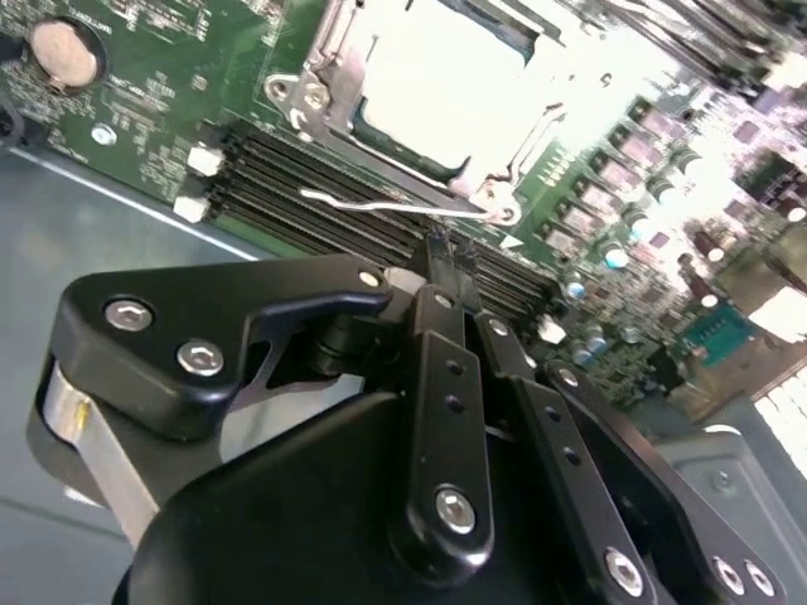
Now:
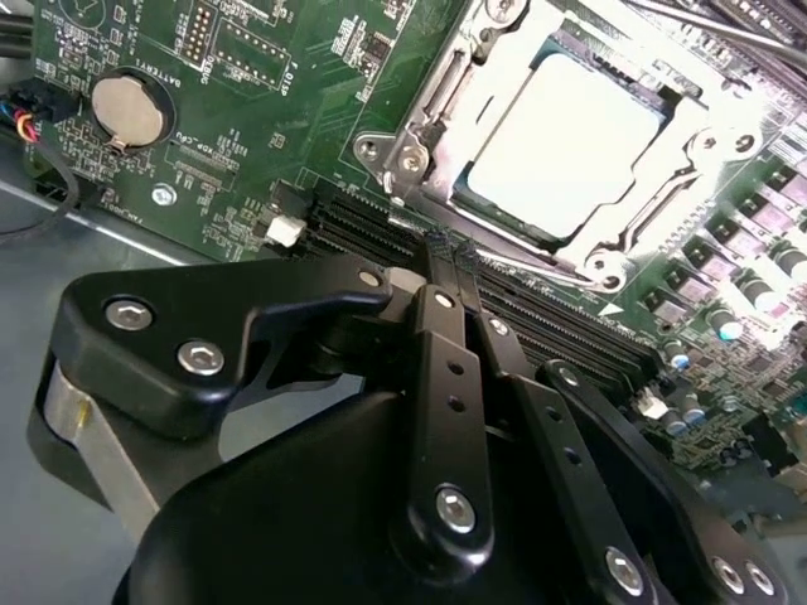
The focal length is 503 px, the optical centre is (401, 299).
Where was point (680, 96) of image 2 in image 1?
[538, 34]
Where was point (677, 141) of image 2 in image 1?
[543, 78]
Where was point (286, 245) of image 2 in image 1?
[208, 174]
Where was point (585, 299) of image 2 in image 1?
[486, 231]
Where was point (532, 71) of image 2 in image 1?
[407, 11]
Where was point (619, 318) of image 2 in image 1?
[520, 250]
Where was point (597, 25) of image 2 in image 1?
out of view
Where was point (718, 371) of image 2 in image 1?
[617, 303]
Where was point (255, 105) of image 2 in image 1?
[177, 50]
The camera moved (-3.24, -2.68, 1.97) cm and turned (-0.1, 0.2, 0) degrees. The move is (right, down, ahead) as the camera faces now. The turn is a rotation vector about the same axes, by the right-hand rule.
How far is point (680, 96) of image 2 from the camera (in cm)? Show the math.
Same point in image 1: (538, 34)
Lens distortion: small
With the camera's turn undone = (538, 34) rotated by (0.1, -0.2, 0) degrees = (536, 33)
Shift in x = 536 - 680 = -144 px
Pixels from centre = 536 - 401 = 135 px
Depth = (focal length * move right - pixels from centre * move ahead) / shift = (503 * (-3.24) - 135 * 1.97) / (-144) = (-1629.72 - 265.95) / (-144) = -1895.67 / (-144) = 13.2 cm
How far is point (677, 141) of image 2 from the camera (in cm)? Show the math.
Same point in image 1: (543, 78)
Lens distortion: small
With the camera's turn undone = (543, 78) rotated by (0.1, -0.2, 0) degrees = (541, 77)
Shift in x = 541 - 677 = -136 px
Pixels from centre = 541 - 401 = 140 px
Depth = (focal length * move right - pixels from centre * move ahead) / shift = (503 * (-3.24) - 140 * 1.97) / (-136) = (-1629.72 - 275.8) / (-136) = -1905.52 / (-136) = 14.0 cm
